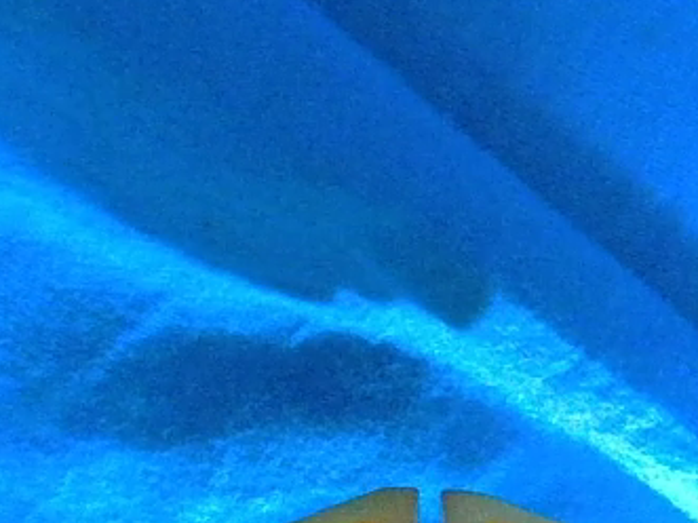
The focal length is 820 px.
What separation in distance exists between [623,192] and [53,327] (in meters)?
0.065

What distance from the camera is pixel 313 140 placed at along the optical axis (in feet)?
0.233

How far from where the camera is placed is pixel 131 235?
84 millimetres

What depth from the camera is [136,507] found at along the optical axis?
100mm

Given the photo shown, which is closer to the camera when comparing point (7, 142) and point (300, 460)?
point (7, 142)

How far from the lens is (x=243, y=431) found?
9.7 cm

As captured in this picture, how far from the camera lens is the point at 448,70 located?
87 millimetres

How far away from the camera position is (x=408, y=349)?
0.095 meters

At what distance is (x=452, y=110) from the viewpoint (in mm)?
89

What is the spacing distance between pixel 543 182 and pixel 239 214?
0.037 m

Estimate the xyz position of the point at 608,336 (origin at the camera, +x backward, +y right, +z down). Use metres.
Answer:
(-0.083, 0.027, 0.008)

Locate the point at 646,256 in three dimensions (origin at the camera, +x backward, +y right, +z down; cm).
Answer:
(-9.9, 3.7, -0.1)

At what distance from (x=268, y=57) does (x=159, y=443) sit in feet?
0.163

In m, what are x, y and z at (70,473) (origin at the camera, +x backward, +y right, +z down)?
(-0.097, -0.032, 0.024)

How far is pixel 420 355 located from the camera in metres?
0.097

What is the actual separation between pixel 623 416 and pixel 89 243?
0.190 feet

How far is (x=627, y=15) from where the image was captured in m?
0.086

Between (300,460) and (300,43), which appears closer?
(300,43)

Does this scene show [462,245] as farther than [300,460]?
No
